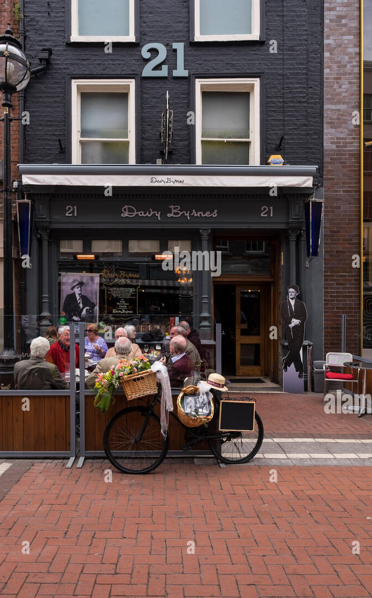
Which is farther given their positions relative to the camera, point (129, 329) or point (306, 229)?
point (306, 229)

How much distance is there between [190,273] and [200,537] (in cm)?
757

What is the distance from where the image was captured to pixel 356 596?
341cm

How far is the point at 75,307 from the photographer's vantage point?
11327mm

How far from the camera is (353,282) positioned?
11419mm

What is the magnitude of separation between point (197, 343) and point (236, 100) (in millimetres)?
6710

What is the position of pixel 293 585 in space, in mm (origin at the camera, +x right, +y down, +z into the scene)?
(770, 2042, 3540)

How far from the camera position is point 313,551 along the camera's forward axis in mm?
4015

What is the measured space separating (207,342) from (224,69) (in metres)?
6.29

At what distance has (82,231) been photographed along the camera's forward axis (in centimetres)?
1123

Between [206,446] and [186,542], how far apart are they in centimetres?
211

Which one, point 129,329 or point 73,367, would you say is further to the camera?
point 129,329

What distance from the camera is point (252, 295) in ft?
39.9

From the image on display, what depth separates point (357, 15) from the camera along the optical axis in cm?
1130

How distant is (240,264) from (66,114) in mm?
5299

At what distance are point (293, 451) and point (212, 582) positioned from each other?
3289mm

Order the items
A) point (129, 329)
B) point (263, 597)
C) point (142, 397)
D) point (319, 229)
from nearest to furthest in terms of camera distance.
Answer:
point (263, 597), point (142, 397), point (129, 329), point (319, 229)

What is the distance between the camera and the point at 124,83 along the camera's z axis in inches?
441

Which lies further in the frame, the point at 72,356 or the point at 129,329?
the point at 129,329

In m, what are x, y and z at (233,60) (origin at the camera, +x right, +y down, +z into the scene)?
(1.10, -5.49, 11.14)

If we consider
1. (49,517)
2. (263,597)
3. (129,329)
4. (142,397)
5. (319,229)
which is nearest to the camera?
(263,597)

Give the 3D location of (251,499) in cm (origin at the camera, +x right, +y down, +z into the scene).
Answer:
(67, 205, 505)

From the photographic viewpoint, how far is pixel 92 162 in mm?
11428
